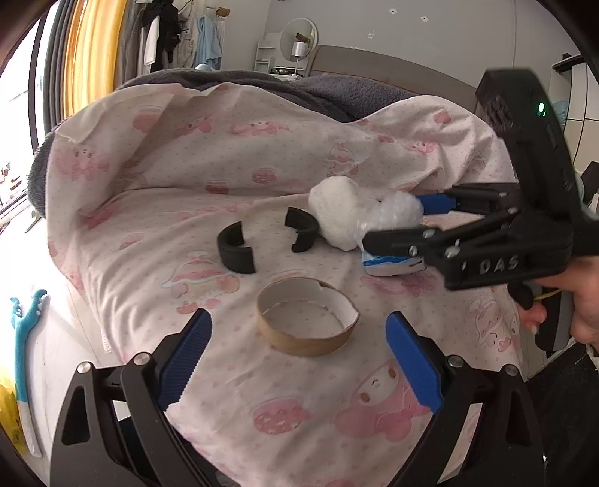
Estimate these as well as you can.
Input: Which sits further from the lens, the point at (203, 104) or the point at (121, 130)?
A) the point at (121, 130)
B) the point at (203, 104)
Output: B
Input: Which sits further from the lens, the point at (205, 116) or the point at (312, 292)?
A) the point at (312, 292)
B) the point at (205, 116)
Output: B
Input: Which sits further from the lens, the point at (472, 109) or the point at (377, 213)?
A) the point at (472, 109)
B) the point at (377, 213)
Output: A
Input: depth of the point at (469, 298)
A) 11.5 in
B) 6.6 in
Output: B
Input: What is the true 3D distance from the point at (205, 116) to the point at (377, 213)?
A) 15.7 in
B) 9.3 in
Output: B
